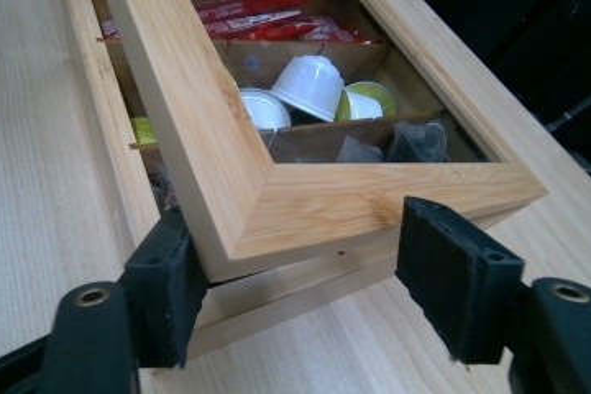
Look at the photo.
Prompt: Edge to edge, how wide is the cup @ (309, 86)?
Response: About 3.9 cm

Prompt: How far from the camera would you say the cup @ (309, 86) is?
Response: About 22.1 cm

